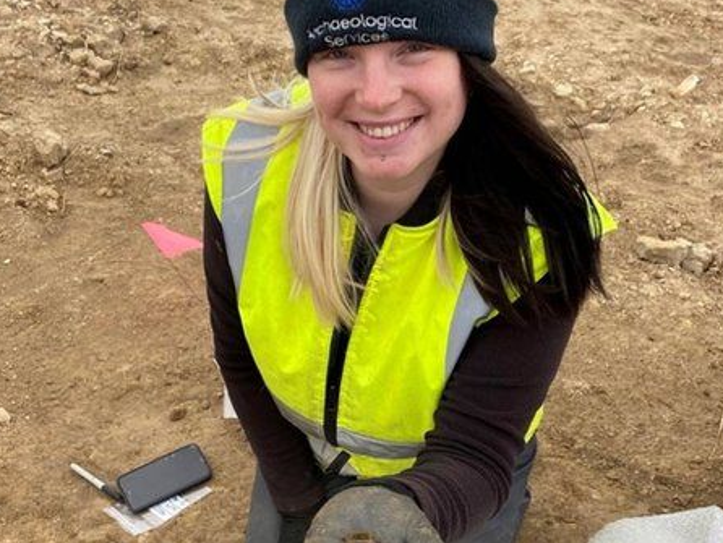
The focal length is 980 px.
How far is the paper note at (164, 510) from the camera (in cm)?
264.5
